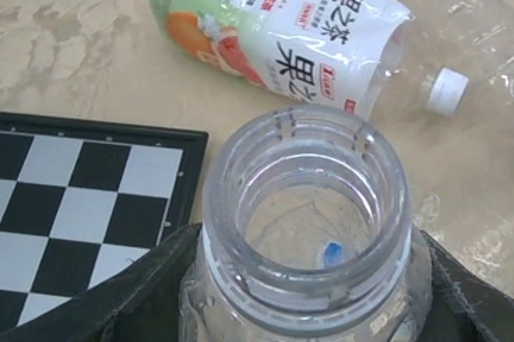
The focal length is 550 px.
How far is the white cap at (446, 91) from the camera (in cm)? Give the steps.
Actual span ≈ 2.8 cm
Opposite edges: (436, 112), (456, 73)
Span in pixels = √((456 − 436)² + (112 − 73)²) = 44 px
Distance from the camera = focal length × actual span ÷ span in pixels = 550 × 2.8 ÷ 44 = 35.0 cm
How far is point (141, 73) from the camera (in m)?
0.426
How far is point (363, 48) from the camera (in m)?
0.346
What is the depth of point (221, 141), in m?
0.397
